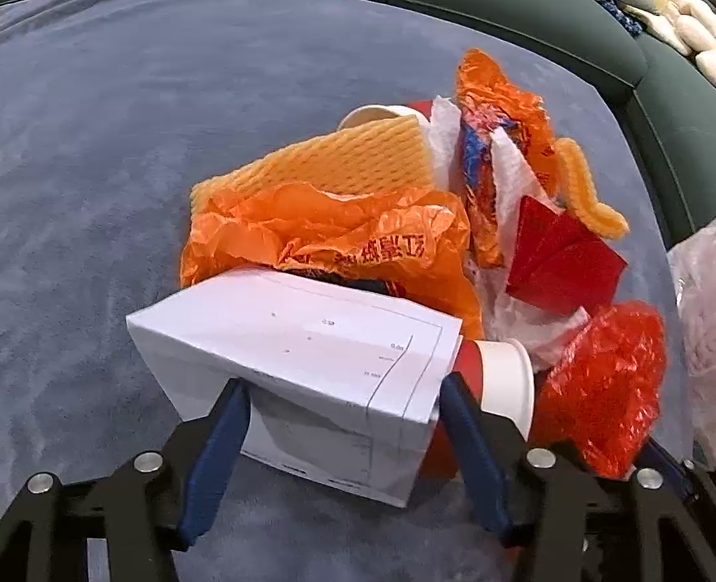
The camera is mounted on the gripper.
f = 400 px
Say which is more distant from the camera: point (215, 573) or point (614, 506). point (215, 573)
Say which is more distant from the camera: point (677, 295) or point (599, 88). point (599, 88)
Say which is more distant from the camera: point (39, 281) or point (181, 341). point (39, 281)
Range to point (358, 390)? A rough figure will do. around 12 centimeters
